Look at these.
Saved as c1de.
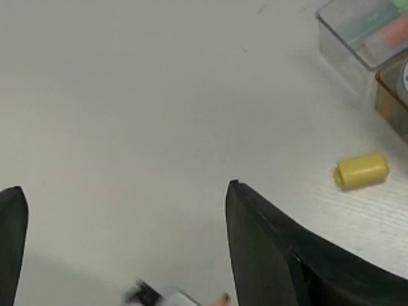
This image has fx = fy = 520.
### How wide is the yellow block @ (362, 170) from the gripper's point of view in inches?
~1.1 in.

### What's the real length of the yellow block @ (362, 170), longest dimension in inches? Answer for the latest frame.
~1.8 in.

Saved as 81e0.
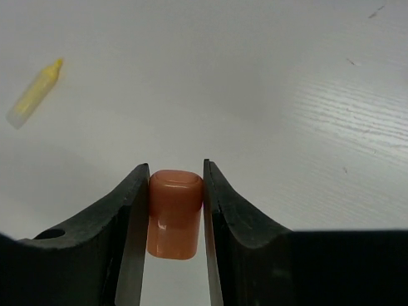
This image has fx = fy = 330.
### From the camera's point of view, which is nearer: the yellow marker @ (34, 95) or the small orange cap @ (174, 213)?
The small orange cap.

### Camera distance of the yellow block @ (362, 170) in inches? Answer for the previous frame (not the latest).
~17.7 in.

